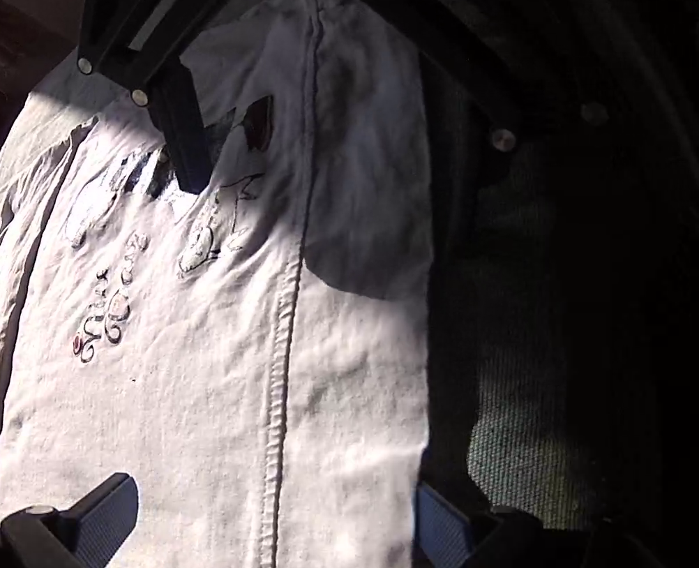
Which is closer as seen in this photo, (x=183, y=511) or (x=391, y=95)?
(x=183, y=511)

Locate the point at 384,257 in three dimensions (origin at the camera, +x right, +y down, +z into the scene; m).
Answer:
(0.012, -0.010, 0.183)

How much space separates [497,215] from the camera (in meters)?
0.169

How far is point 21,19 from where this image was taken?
4.837ft

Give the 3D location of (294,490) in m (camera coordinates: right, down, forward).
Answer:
(-0.018, 0.069, 0.163)

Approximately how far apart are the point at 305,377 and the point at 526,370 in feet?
0.249

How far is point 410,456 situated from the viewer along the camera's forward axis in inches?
5.84

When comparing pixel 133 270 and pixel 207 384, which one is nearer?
pixel 207 384

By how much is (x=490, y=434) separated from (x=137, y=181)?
0.849ft

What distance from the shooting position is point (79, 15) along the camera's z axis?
4.873ft

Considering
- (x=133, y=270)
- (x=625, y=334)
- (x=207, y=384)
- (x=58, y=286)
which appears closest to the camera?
(x=625, y=334)

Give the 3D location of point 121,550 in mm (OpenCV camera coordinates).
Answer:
(-101, 119, 197)

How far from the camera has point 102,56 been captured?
163mm

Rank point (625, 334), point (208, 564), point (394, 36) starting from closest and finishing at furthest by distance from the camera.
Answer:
point (625, 334) < point (208, 564) < point (394, 36)

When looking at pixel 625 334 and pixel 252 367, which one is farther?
pixel 252 367

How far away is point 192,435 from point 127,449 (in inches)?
1.80

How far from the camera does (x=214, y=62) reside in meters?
0.314

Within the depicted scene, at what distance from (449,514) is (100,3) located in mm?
193

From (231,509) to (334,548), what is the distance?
47 millimetres

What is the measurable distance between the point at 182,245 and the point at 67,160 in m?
0.240

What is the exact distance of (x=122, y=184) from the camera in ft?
1.022

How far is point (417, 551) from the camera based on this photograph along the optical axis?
0.133 m

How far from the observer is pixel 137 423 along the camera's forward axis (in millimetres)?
217
